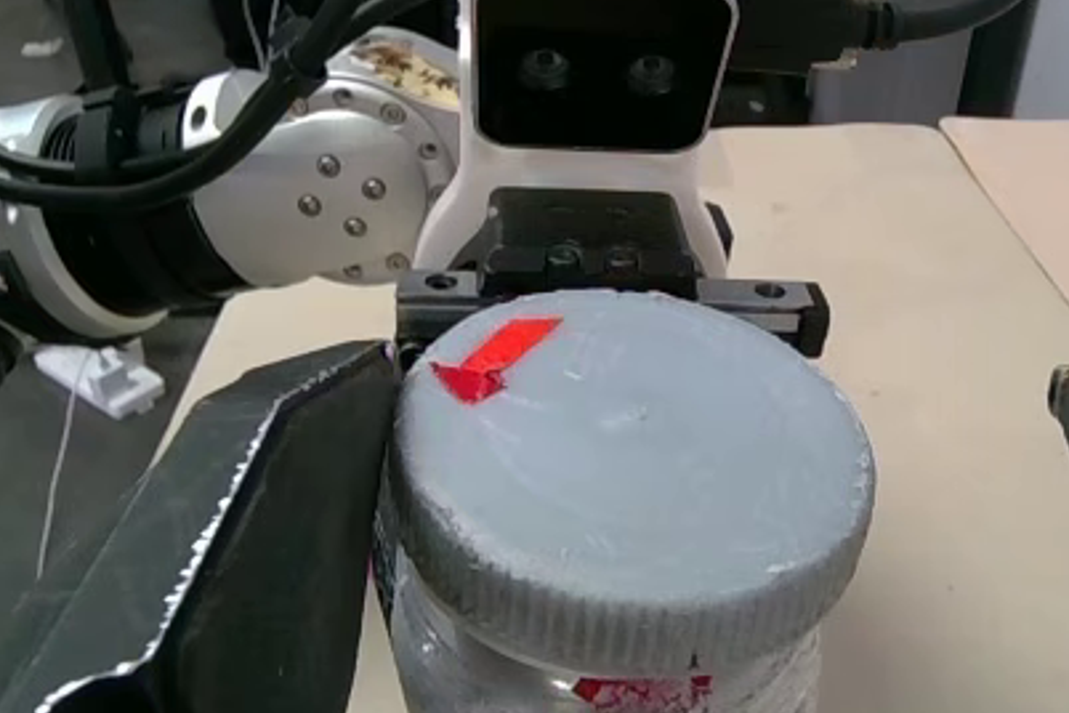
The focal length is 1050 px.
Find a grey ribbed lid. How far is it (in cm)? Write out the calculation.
Position in the image: (650, 512)
Opposite edges: (400, 484), (873, 484)
Size in the image = 873 - 400 = 473 px
Physical size ≈ 4.3 cm
Depth = focal length × physical size / size in the image = 1050 × 4.3 / 473 = 9.5 cm
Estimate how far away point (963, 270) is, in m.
0.515
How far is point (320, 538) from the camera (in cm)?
7.5
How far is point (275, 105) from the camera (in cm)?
19.7
